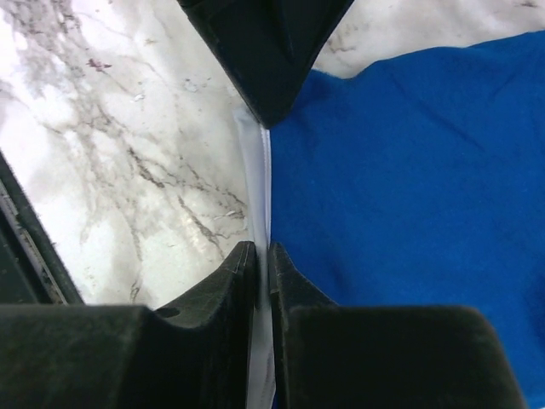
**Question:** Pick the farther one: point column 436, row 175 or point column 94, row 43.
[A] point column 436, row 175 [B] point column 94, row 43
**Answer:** [B]

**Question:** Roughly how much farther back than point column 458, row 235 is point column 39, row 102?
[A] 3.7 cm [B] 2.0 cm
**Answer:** [A]

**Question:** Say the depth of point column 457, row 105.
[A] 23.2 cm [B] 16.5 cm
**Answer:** [B]

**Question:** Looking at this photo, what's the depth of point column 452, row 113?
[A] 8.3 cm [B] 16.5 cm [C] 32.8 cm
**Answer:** [B]

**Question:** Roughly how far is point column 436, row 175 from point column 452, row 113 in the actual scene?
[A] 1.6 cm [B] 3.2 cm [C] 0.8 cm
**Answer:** [B]

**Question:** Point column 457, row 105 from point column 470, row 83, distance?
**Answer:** 1.3 cm.

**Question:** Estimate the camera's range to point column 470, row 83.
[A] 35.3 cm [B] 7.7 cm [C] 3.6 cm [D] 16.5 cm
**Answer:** [D]

